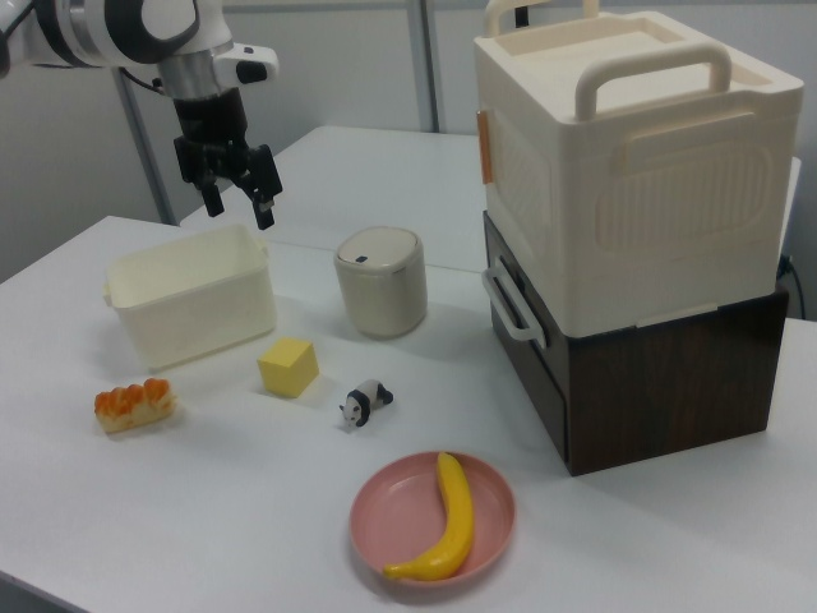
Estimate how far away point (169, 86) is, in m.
0.85
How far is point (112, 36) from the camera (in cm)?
72.3
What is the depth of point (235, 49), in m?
0.85
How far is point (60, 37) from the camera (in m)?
0.75
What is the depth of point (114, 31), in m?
0.72
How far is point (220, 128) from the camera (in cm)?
87.3
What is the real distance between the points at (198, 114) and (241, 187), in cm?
9.6
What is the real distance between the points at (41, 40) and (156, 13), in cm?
12.5
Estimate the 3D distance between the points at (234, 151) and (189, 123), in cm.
5.7
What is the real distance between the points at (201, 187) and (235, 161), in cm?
9.0
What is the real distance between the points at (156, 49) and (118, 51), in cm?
3.6
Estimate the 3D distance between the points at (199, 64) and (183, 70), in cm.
1.9
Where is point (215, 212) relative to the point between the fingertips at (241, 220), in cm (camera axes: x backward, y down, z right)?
-1.9, -1.2, -3.8
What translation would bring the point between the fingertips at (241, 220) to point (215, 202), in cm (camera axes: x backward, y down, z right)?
-1.5, -2.4, -3.7
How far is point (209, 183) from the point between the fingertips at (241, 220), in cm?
6.2
